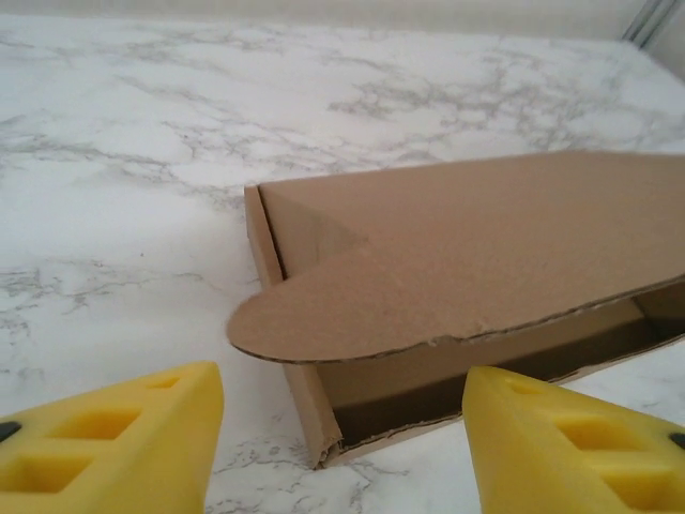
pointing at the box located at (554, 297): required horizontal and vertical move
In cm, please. right: 4 centimetres, up: 2 centimetres
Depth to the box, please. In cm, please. 9 centimetres
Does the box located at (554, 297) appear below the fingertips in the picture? no
